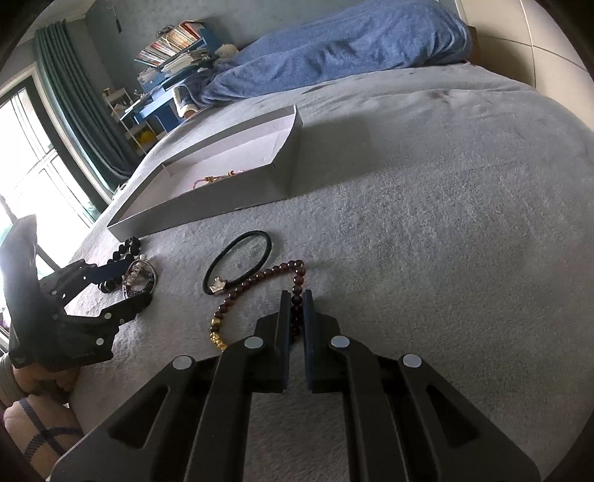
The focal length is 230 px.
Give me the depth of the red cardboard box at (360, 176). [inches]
not in the image

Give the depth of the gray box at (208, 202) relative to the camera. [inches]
8.1 in

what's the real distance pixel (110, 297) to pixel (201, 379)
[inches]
9.2 in

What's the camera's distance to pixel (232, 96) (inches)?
34.5 in

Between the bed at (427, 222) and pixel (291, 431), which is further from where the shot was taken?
the bed at (427, 222)

